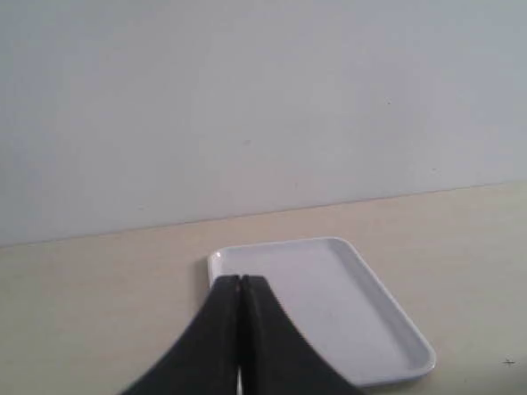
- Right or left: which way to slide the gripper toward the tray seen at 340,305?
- Right
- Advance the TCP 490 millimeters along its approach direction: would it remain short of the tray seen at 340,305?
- No
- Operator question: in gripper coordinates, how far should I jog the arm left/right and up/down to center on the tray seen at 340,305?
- Right 110 millimeters, down 220 millimeters
